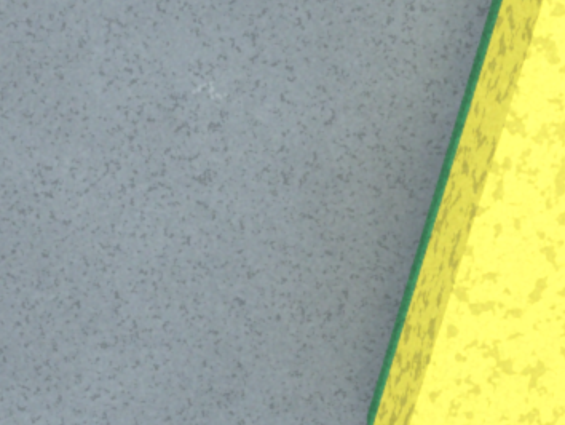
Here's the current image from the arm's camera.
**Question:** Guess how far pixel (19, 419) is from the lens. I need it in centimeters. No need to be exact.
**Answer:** 18 centimeters

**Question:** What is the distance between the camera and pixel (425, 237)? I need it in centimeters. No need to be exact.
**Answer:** 17 centimeters

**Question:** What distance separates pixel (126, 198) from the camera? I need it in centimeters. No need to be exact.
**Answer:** 17 centimeters

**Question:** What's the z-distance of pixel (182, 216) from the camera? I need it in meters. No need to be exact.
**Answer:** 0.17 meters

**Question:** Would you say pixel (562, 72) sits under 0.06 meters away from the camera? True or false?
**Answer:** false

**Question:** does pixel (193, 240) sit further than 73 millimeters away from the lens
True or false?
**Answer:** true

